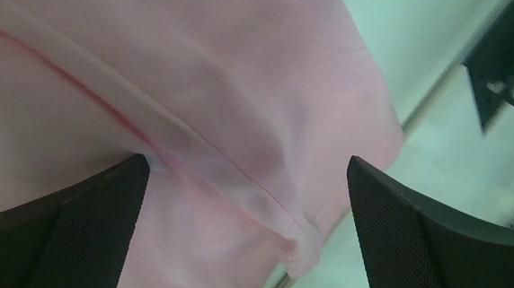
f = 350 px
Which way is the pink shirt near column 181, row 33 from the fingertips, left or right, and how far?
Left 2.4 centimeters.
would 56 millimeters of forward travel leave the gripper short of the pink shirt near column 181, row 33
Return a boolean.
False
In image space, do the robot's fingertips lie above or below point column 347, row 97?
Below.
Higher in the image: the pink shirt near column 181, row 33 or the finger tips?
The pink shirt near column 181, row 33.
